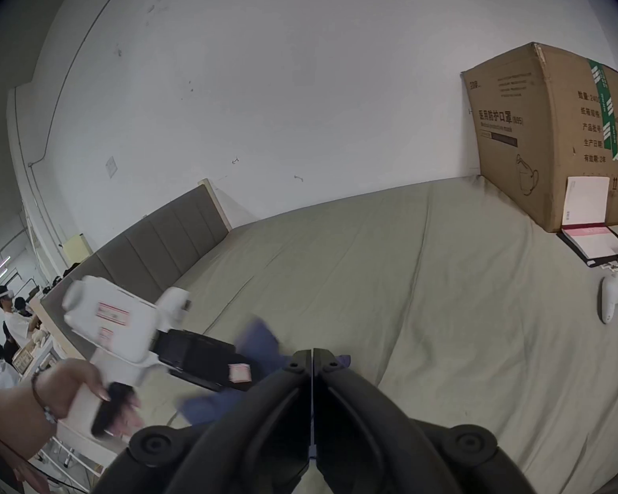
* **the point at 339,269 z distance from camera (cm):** 59
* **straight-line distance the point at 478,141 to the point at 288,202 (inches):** 41
